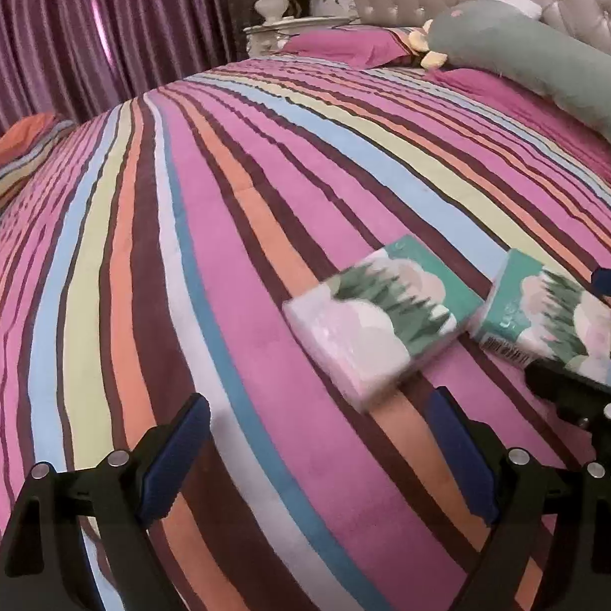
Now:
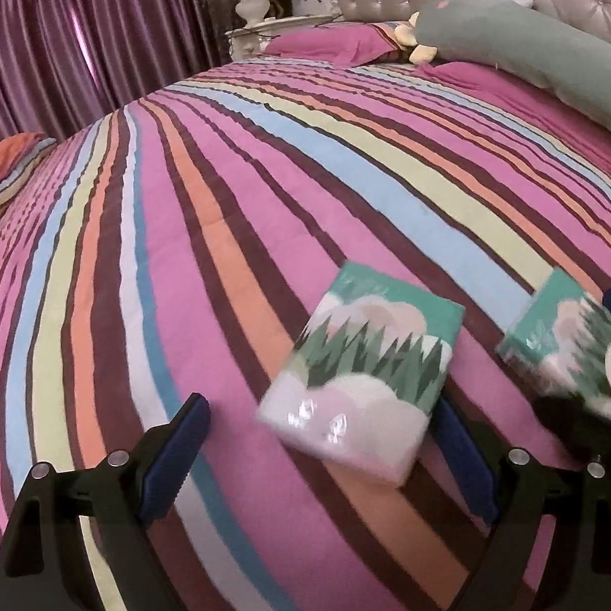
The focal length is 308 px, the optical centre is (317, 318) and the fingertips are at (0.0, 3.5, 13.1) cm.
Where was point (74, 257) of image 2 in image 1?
[110, 215]
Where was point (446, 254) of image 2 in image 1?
[441, 221]
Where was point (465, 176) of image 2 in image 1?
[462, 166]
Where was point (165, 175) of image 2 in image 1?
[196, 152]
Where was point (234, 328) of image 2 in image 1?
[265, 266]
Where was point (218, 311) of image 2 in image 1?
[251, 253]
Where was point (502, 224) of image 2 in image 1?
[492, 204]
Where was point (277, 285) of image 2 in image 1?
[301, 235]
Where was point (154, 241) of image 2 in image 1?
[189, 200]
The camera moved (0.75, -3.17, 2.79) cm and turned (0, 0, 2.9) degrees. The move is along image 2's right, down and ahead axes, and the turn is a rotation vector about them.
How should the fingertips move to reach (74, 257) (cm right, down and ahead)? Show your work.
Match in image 1: (110, 215)
Lens distortion: too large to triangulate
Depth: about 18.6 cm
Right of the camera: about -19.5 cm
Down from the camera: about -4.8 cm
From the fingertips = (right, down, depth) - fingertips = (-19.5, -4.8, 18.6) - (0.0, 3.5, 13.1) = (-19.5, -8.3, 5.5) cm
Would the fingertips close on that exact spot? no
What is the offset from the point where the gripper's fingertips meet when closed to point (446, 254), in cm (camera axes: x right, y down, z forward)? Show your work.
Match in image 1: (441, 221)
Lens distortion: too large to triangulate
Depth: about 14.9 cm
Right of the camera: about 6.7 cm
Down from the camera: about -3.3 cm
From the fingertips = (right, down, depth) - fingertips = (6.7, -3.3, 14.9) - (0.0, 3.5, 13.1) = (6.7, -6.8, 1.8) cm
Would the fingertips close on that exact spot? no
